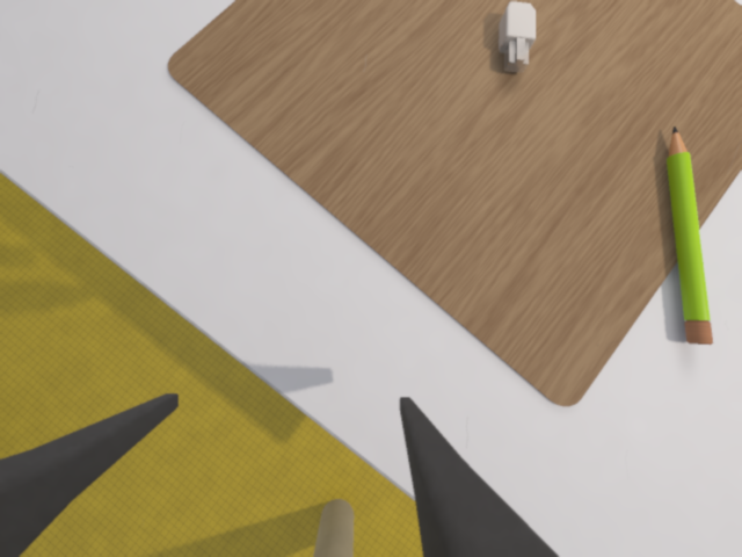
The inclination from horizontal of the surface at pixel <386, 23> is 0°.
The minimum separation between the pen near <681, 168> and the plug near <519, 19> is 0.10 m.
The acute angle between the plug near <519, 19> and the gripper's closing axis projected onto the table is 86°.
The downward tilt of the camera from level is 81°.
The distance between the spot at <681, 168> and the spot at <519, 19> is 0.13 m.
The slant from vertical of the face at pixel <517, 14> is 90°.
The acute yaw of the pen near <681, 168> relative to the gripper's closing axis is 88°.
